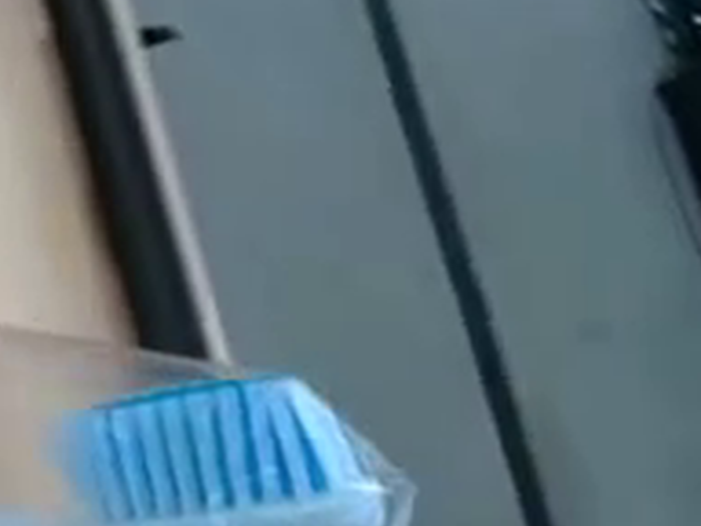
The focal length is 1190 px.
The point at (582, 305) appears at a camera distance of 2.36 m.
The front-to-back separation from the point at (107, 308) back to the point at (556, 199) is 1.97 m.
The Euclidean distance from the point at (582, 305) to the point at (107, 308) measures 1.98 m.
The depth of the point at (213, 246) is 1.71 m.
